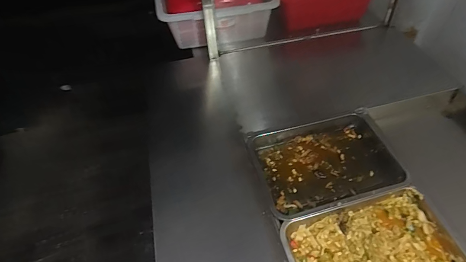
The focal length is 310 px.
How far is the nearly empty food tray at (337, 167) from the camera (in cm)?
79.8
